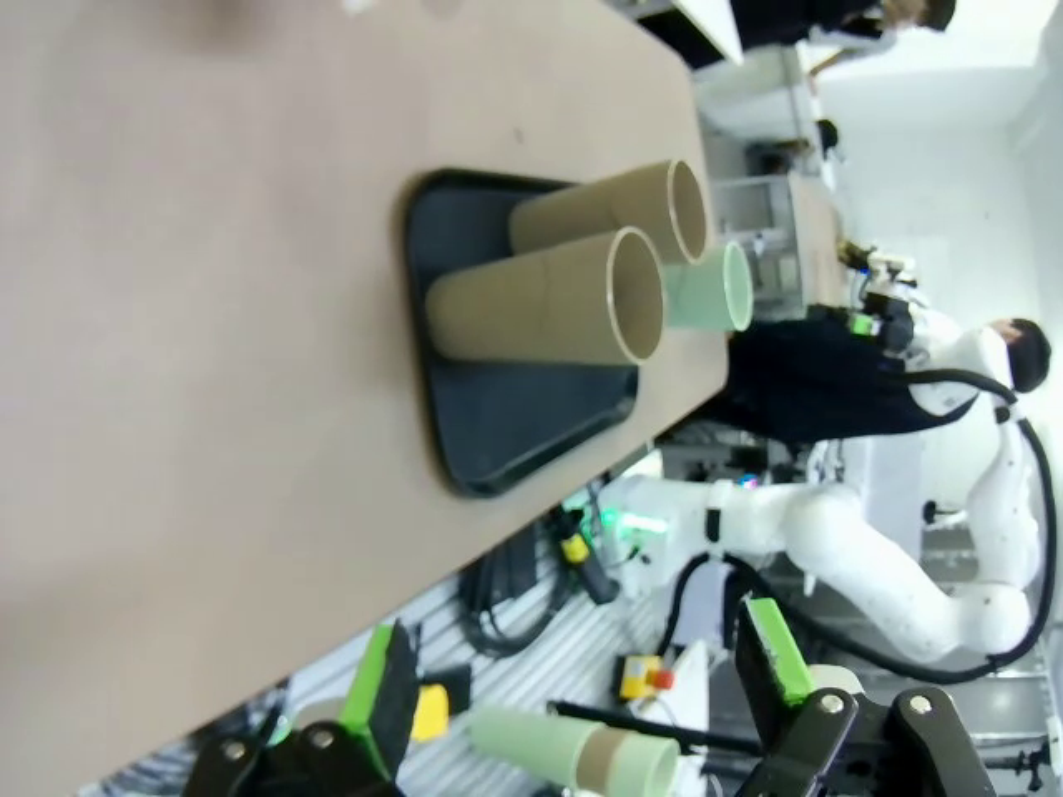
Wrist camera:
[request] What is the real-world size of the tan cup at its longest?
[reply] Approx. 17.1 cm
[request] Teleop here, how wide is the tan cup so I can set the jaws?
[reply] Approx. 7.5 cm
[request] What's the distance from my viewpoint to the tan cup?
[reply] Approx. 36.8 cm
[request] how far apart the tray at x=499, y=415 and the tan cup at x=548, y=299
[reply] Approx. 16.5 cm
